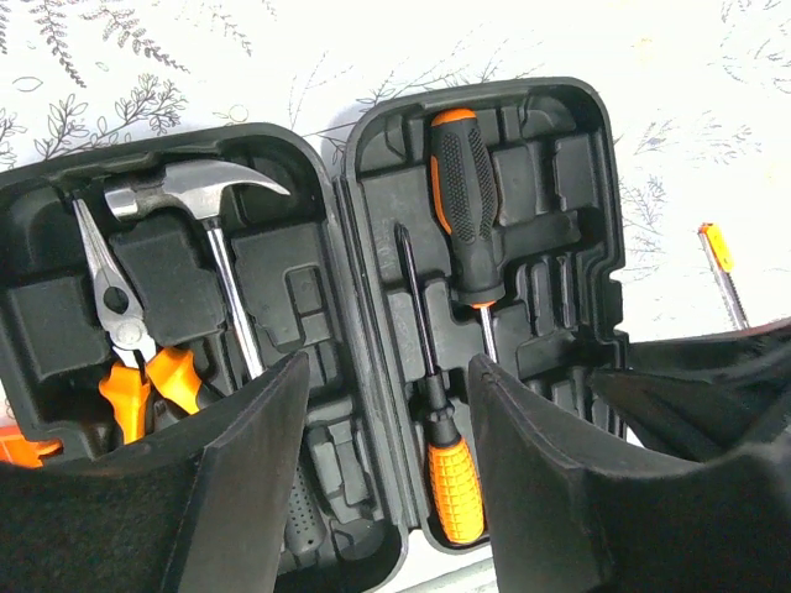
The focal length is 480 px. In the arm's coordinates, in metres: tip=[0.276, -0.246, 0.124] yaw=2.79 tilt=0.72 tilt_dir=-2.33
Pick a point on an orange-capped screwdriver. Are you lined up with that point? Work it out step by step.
Orange-capped screwdriver: pixel (451, 468)
Going straight down, the gripper lands at: (328, 302)
Error right in the picture ≈ 0.065 m
Error up in the picture ≈ -0.098 m
Picture right, in the arm's axes = (cos(yaw), sin(yaw)) = (cos(2.79), sin(2.79)) = (-0.939, 0.344)
Picture up, in the arm's axes = (-sin(yaw), cos(yaw)) = (-0.344, -0.939)
Move = error right · picture right + error up · picture up = 0.065 · (-0.939, 0.344) + (-0.098) · (-0.344, -0.939) = (-0.027, 0.114) m
Target = tip + move = (0.276, -0.246) + (-0.027, 0.114) = (0.249, -0.132) m
Distance to move = √((-0.027)² + 0.114²) = 0.117 m
Lined up (within 0.02 m)? 0.117 ≥ 0.02, so no
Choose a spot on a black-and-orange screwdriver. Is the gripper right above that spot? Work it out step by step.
Black-and-orange screwdriver: pixel (462, 173)
Going straight down, the gripper lands at: (328, 302)
Error right in the picture ≈ 0.064 m
Error up in the picture ≈ 0.061 m
Picture right, in the arm's axes = (cos(yaw), sin(yaw)) = (cos(2.79), sin(2.79)) = (-0.939, 0.344)
Picture up, in the arm's axes = (-sin(yaw), cos(yaw)) = (-0.344, -0.939)
Move = error right · picture right + error up · picture up = 0.064 · (-0.939, 0.344) + 0.061 · (-0.344, -0.939) = (-0.081, -0.035) m
Target = tip + move = (0.276, -0.246) + (-0.081, -0.035) = (0.195, -0.281) m
Distance to move = √((-0.081)² + (-0.035)²) = 0.088 m
Lined up (within 0.02 m)? 0.088 ≥ 0.02, so no
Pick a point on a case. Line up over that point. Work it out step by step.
Case: pixel (325, 295)
Going straight down, the gripper lands at: (328, 302)
Error right in the picture ≈ -0.001 m
Error up in the picture ≈ 0.004 m
Picture right, in the arm's axes = (cos(yaw), sin(yaw)) = (cos(2.79), sin(2.79)) = (-0.939, 0.344)
Picture up, in the arm's axes = (-sin(yaw), cos(yaw)) = (-0.344, -0.939)
Move = error right · picture right + error up · picture up = -0.001 · (-0.939, 0.344) + 0.004 · (-0.344, -0.939) = (0.000, -0.004) m
Target = tip + move = (0.276, -0.246) + (0.000, -0.004) = (0.276, -0.250) m
Distance to move = √(0.000² + (-0.004)²) = 0.004 m
Lined up already (within 0.02 m)? 0.004 < 0.02, so yes
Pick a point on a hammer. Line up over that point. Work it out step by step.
Hammer: pixel (190, 185)
Going straight down, the gripper lands at: (328, 302)
Error right in the picture ≈ -0.057 m
Error up in the picture ≈ 0.055 m
Picture right, in the arm's axes = (cos(yaw), sin(yaw)) = (cos(2.79), sin(2.79)) = (-0.939, 0.344)
Picture up, in the arm's axes = (-sin(yaw), cos(yaw)) = (-0.344, -0.939)
Move = error right · picture right + error up · picture up = -0.057 · (-0.939, 0.344) + 0.055 · (-0.344, -0.939) = (0.035, -0.071) m
Target = tip + move = (0.276, -0.246) + (0.035, -0.071) = (0.311, -0.317) m
Distance to move = √(0.035² + (-0.071)²) = 0.079 m
Lined up already (within 0.02 m)? 0.079 ≥ 0.02, so no
